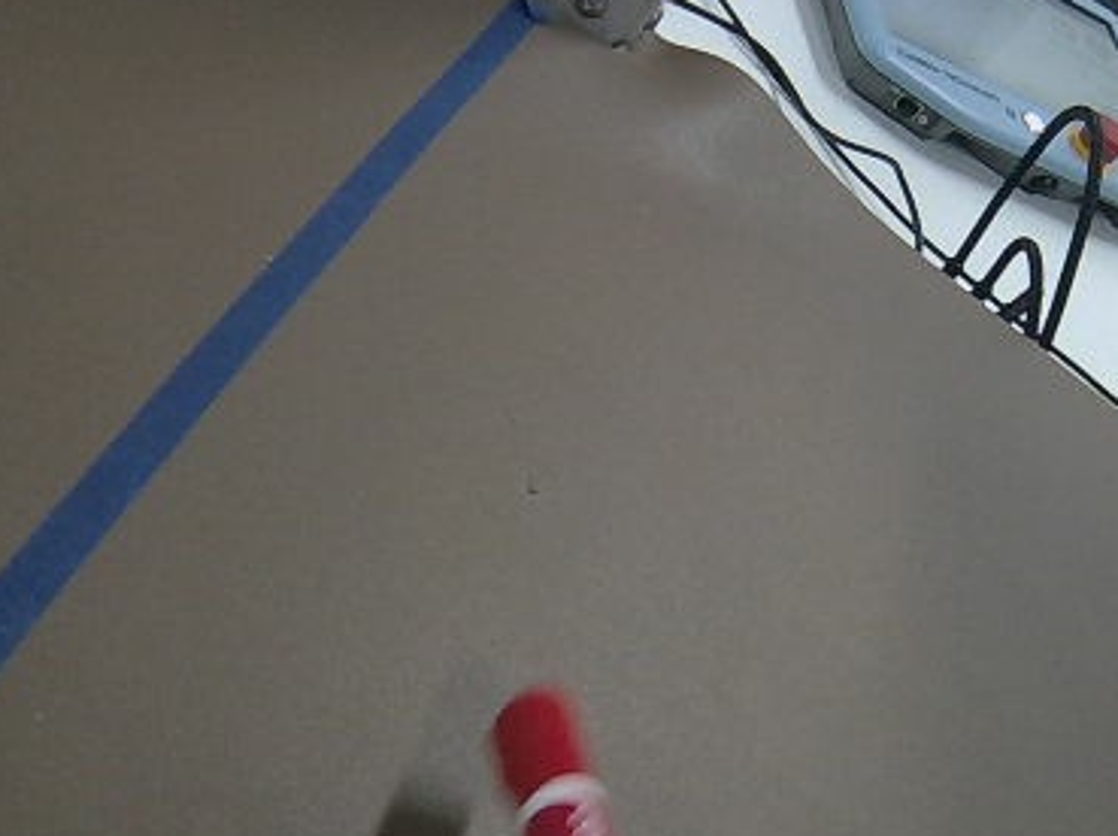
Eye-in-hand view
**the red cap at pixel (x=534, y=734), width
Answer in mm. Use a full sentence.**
The physical width of the red cap at pixel (x=534, y=734) comes out to 15 mm.

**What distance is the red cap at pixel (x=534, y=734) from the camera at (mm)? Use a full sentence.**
Looking through the camera, the red cap at pixel (x=534, y=734) is about 251 mm away.

